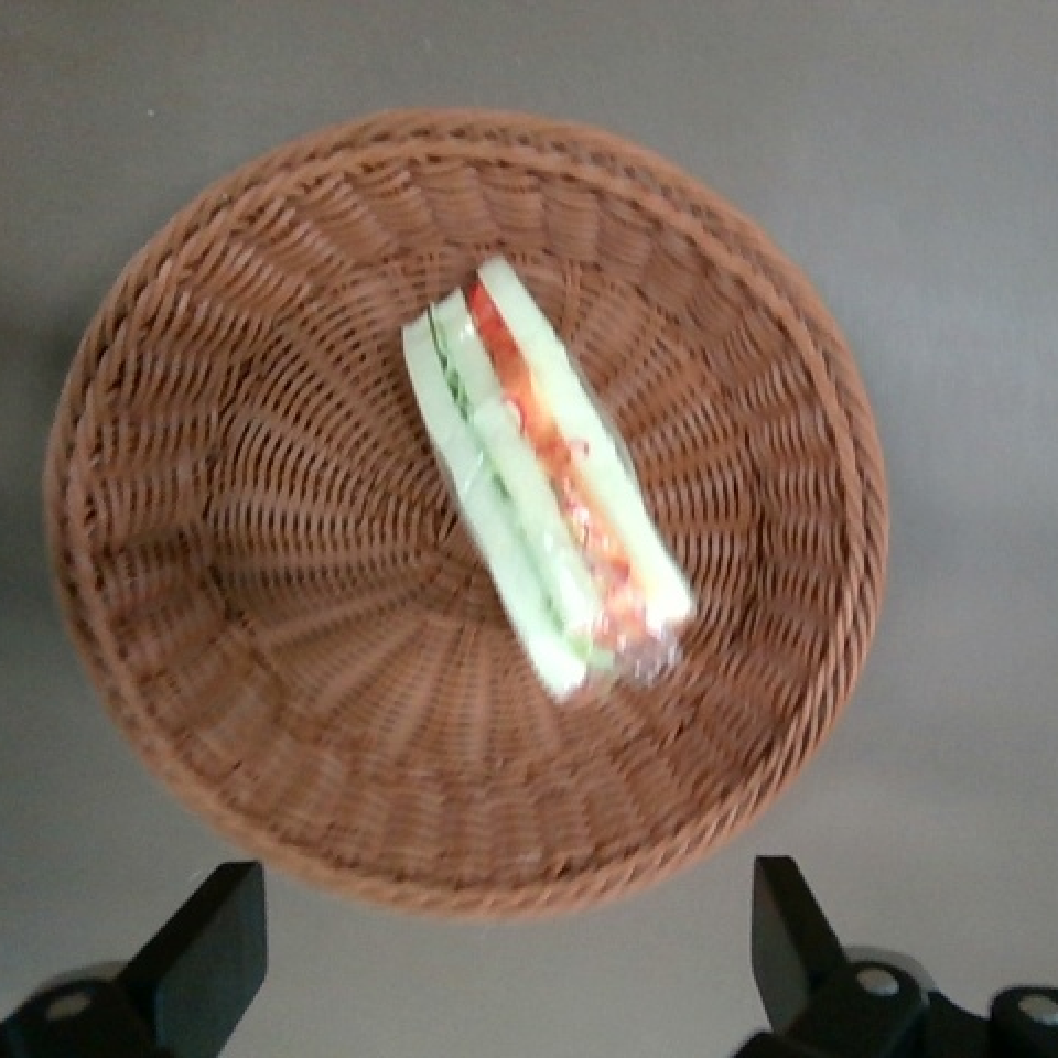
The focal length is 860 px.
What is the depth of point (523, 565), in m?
0.245
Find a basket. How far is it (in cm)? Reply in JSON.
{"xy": [294, 633], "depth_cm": 34.4}
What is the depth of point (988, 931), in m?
0.419
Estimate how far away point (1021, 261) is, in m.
0.343
